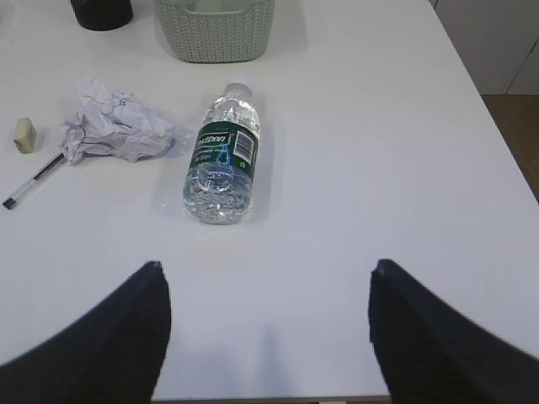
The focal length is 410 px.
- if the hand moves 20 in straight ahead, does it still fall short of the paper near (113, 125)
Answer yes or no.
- No.
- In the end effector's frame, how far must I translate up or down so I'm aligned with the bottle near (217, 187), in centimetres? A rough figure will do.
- The gripper should go 8 cm down.
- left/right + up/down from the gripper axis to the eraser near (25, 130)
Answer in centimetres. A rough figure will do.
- It's 25 cm left and 5 cm down.
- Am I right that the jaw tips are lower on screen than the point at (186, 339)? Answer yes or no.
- No.
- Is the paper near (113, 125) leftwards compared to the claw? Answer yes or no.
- Yes.
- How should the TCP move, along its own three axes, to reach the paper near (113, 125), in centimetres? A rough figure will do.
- Move the gripper 14 cm left, 4 cm down and 29 cm forward.
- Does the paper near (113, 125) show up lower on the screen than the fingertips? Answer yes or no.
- No.
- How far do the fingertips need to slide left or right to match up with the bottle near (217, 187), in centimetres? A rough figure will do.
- Roughly 4 cm left for the bottle near (217, 187).
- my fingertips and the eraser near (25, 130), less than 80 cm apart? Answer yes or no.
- Yes.
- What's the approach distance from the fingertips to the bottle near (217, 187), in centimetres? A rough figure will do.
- About 23 cm along the axis.
